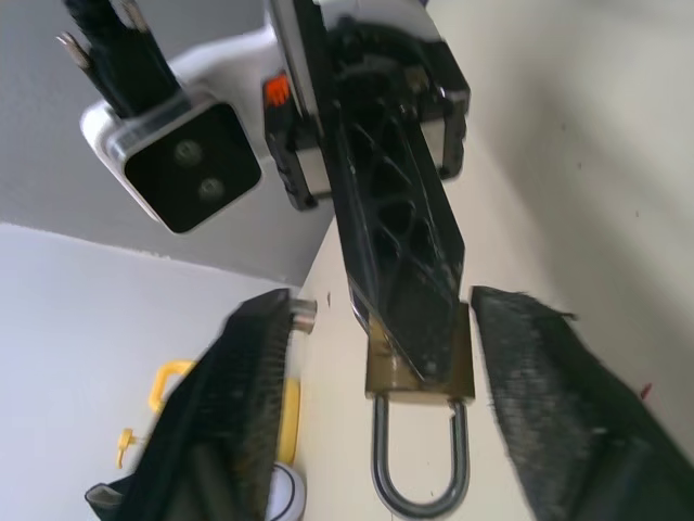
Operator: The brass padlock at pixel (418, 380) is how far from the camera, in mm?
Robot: 91
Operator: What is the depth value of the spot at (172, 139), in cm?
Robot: 13.7
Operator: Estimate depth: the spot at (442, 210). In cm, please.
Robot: 10.1
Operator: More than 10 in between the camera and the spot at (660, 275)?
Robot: nope
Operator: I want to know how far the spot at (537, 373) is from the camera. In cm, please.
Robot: 7.1
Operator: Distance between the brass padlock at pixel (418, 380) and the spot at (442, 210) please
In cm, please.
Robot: 4.0
